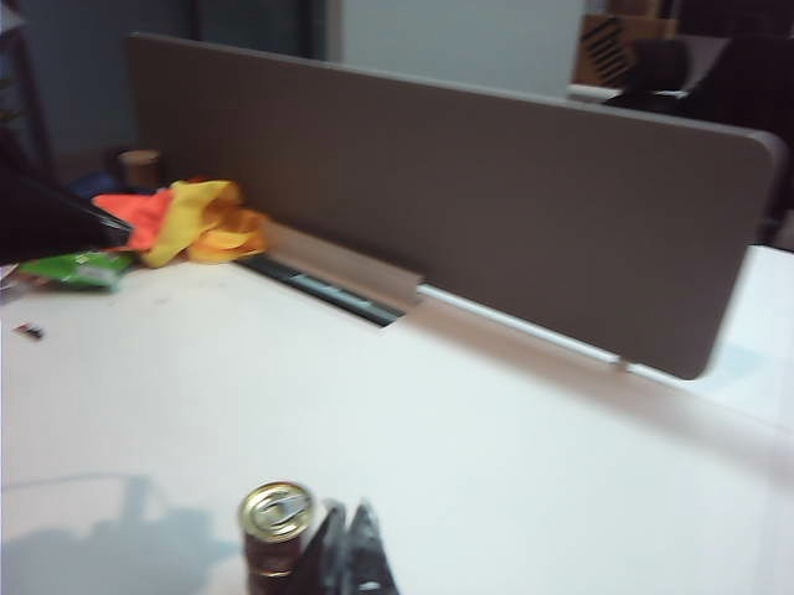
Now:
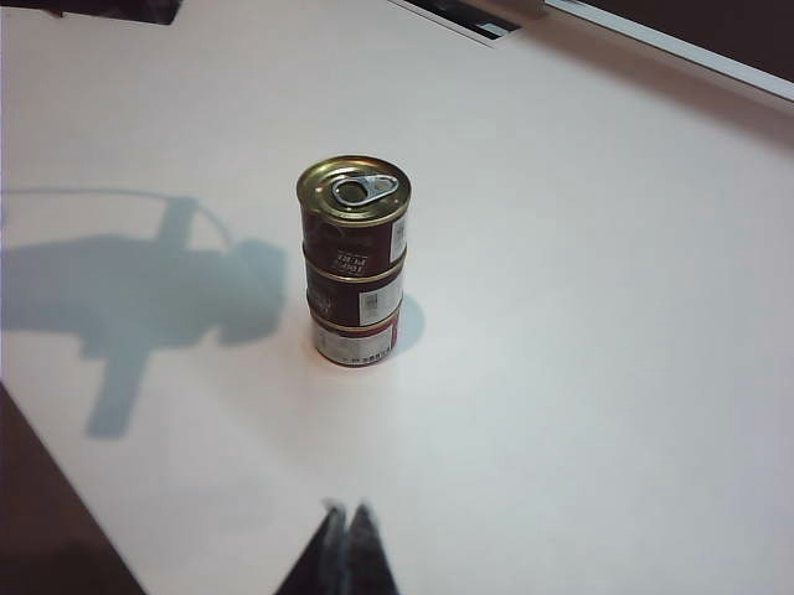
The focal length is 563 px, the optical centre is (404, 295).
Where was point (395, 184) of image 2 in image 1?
[303, 501]
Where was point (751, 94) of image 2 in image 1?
[570, 357]
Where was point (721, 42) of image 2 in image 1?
[543, 322]
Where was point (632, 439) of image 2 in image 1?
out of view
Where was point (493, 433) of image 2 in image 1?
out of view
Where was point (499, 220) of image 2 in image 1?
[389, 488]
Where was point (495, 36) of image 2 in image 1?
[387, 322]
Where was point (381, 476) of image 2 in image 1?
out of view
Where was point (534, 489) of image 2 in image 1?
out of view
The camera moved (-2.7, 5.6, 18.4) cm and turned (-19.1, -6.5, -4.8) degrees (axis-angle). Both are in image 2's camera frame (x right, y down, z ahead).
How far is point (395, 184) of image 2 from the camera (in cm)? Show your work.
Match in image 1: (303, 501)
Lens distortion: small
Without the rotation = (303, 501) rotated by (19.1, 6.5, 4.8) degrees = (364, 298)
Parallax in y = 298 − 184 = 114 px
Pixels from centre = 298 − 295 = 3 px
Depth = (focal length × move down − pixels from centre × move ahead) ÷ parallax = (563 × 5.6 − 3 × 18.4) ÷ 114 = (3152.8 − 55.2) ÷ 114 = 3097.6 ÷ 114 = 27.2 cm
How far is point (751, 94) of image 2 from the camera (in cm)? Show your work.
Match in image 1: (570, 357)
Lens distortion: small
Without the rotation = (570, 357) rotated by (19.1, 6.5, 4.8) degrees = (648, 183)
Parallax in x = 648 − 751 = -103 px
Pixels from centre = 648 − 404 = 244 px
Depth = (focal length × move right − pixels from centre × move ahead) ÷ parallax = (563 × (-2.7) − 244 × 18.4) ÷ (-103) = (-1520.1 − 4489.6) ÷ (-103) = -6009.7 ÷ (-103) = 58.3 cm
